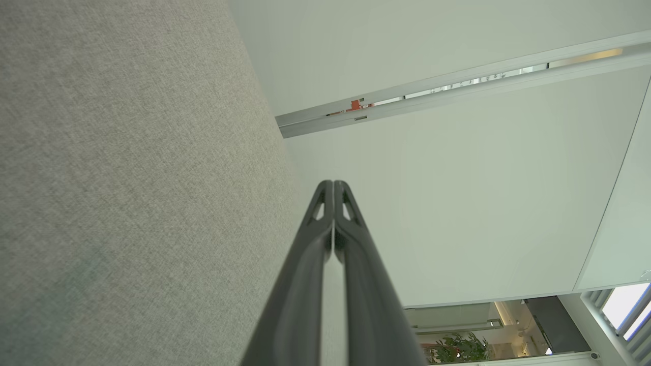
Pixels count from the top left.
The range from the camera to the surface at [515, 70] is 0.605m.
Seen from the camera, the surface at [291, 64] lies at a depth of 0.648m.
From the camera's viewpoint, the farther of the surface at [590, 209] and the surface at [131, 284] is the surface at [590, 209].
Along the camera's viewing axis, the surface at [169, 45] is 0.203m out.
